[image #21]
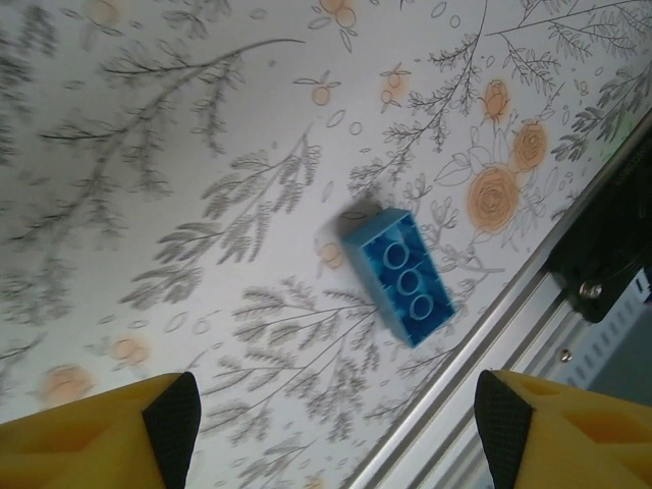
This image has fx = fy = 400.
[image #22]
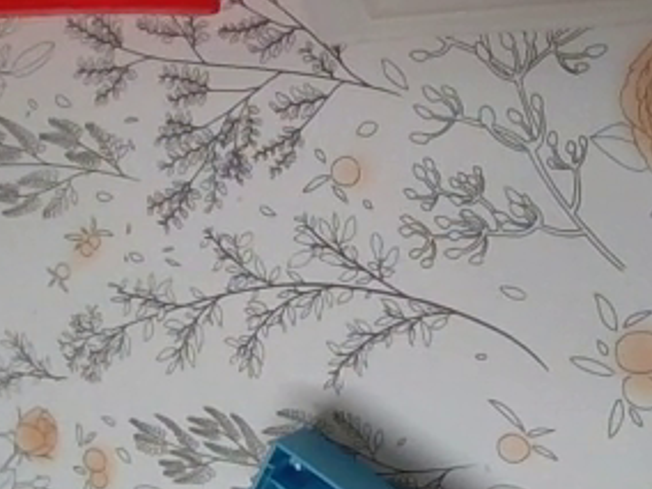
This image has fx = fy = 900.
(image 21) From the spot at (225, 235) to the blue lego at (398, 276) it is 8 centimeters.
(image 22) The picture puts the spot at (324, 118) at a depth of 26 centimeters.
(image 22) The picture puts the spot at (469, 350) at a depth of 25 centimeters.
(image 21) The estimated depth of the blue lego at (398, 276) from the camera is 19 centimeters.
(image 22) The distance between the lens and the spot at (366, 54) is 26 centimeters.
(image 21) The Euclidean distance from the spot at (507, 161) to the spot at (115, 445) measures 24 centimeters.
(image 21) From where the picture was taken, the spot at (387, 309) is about 20 centimeters away.
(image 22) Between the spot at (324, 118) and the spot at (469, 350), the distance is 8 centimeters.
